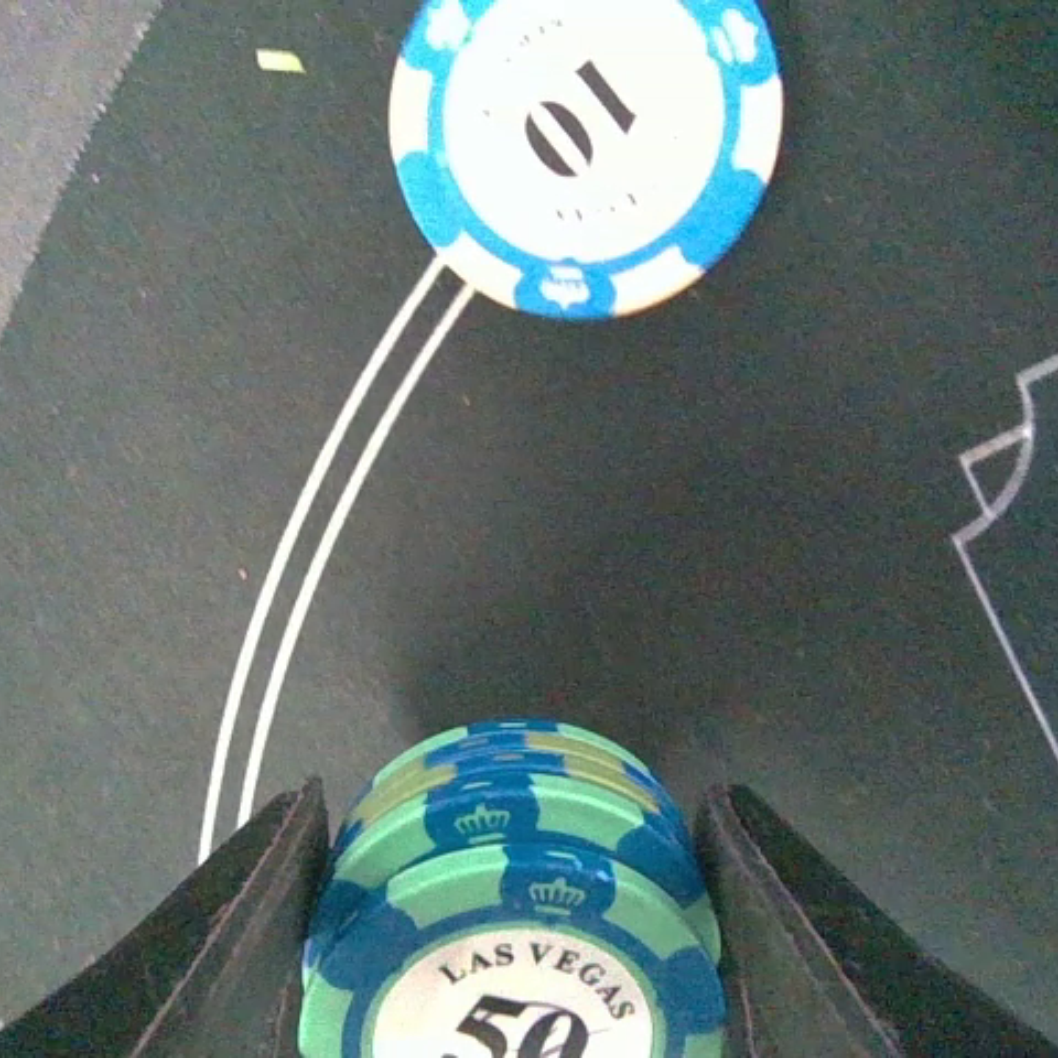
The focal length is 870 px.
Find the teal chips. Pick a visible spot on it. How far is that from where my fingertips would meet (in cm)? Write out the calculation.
Where the fingertips would meet: pixel (509, 832), depth ≈ 9.6 cm
Teal chips: pixel (516, 937), depth ≈ 7.5 cm
Ahead = object depth - fingertip depth = 7.5 - 9.6 = -2.1 cm
Right of the fingertips ≈ 0.0 cm
Down from the fingertips ≈ 0.2 cm
Straight-line distance = sqrt(ahead^2 + right^2 + down^2) = sqrt((-2.1)^2 + 0.0^2 + 0.2^2) = 2.1 cm
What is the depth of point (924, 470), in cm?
10.2
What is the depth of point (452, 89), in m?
0.088
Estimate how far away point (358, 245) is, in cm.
10.6
